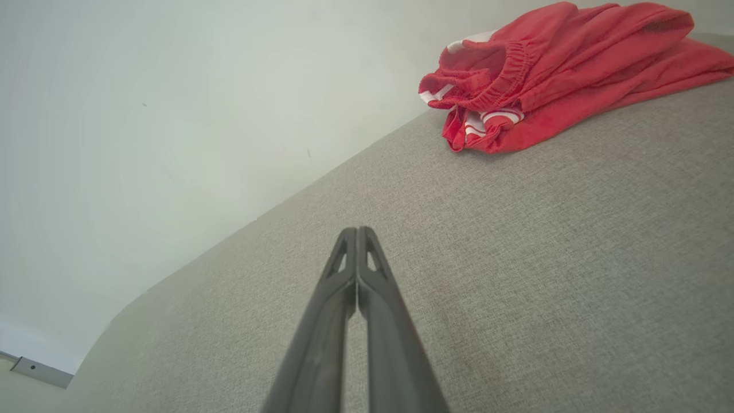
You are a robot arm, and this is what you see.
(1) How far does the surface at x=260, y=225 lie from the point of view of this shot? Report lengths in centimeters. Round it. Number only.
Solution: 45
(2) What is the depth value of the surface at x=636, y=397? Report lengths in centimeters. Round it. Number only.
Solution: 12
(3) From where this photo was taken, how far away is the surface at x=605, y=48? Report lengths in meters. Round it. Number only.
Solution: 0.21
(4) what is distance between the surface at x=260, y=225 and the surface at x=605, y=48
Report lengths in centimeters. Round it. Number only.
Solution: 45
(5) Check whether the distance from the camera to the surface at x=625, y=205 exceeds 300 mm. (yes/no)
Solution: no
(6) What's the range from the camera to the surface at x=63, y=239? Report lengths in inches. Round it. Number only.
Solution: 26
